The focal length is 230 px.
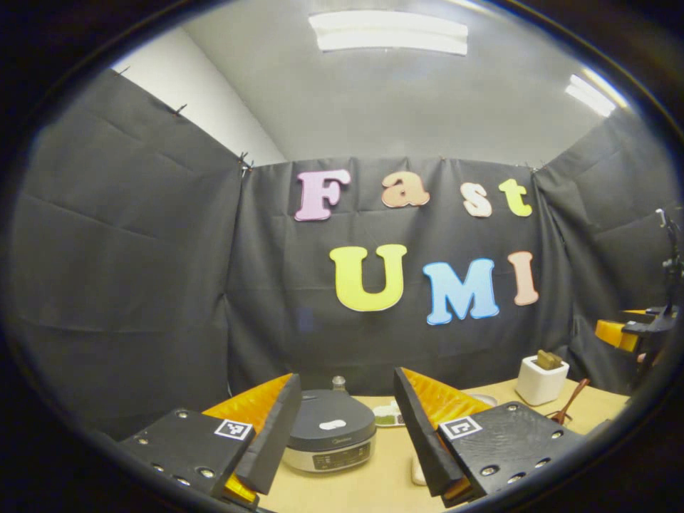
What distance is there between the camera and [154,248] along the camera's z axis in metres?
0.684

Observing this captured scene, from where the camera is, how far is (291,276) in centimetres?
106.6

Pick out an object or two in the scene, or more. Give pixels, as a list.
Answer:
- shut rice cooker (328,431)

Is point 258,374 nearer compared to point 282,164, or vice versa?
point 258,374

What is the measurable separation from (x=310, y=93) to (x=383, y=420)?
10.377ft

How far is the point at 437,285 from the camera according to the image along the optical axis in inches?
38.77

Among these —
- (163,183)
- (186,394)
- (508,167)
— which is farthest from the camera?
(508,167)

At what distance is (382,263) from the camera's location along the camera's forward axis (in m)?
1.037

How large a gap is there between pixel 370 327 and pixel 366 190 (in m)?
0.807

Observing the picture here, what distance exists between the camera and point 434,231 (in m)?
1.075

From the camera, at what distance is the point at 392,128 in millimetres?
2477

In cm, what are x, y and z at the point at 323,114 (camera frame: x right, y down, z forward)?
(-24.0, -204.4, 235.2)

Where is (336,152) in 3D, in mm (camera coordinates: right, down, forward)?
(-88, -1807, 3135)

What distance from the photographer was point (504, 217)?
1.045 meters

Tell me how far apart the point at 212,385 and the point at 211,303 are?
1.516 ft

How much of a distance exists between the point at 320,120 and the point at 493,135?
232.1cm

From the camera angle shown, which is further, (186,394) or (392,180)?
(392,180)

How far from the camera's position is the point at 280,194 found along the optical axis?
1.243 m
